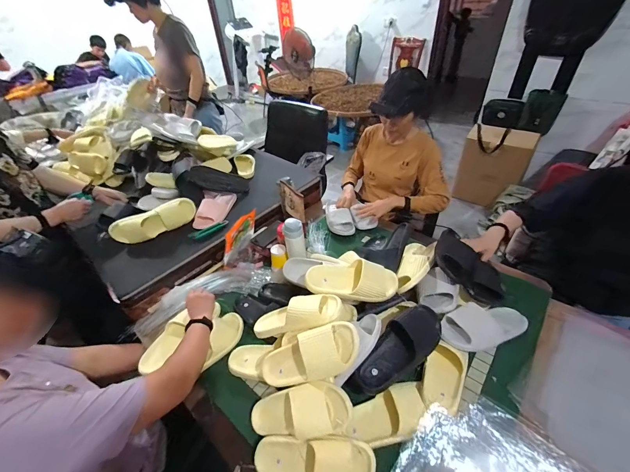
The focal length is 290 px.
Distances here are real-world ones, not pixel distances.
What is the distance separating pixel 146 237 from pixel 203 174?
1.085 feet

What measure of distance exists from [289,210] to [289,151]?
0.786 m

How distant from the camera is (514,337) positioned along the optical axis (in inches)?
28.21

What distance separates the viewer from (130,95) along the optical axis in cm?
164.6

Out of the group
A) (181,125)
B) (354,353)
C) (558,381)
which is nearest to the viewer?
(354,353)

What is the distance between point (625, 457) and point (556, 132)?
5.510 ft

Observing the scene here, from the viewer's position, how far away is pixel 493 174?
185.4cm

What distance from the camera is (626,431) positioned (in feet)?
2.274

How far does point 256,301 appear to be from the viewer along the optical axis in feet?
2.997

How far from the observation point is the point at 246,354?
786 mm

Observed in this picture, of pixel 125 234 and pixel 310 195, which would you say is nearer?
pixel 125 234

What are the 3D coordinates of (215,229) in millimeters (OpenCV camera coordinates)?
(-369, -22, 1056)

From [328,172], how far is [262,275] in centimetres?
189.8

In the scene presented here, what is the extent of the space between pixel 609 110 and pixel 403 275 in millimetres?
1639

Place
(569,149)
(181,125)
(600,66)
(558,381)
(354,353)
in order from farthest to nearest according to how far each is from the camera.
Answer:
1. (569,149)
2. (600,66)
3. (181,125)
4. (558,381)
5. (354,353)

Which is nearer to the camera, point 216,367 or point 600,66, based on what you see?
point 216,367

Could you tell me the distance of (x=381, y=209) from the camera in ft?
3.832

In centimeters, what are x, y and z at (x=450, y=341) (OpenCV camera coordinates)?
(34.7, 27.1, 73.4)

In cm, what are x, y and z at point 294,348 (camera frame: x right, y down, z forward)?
(-4.7, 26.3, 66.6)

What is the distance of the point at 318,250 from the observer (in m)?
1.074

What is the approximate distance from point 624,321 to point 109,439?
129.0 cm

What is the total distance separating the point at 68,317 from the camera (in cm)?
117.2
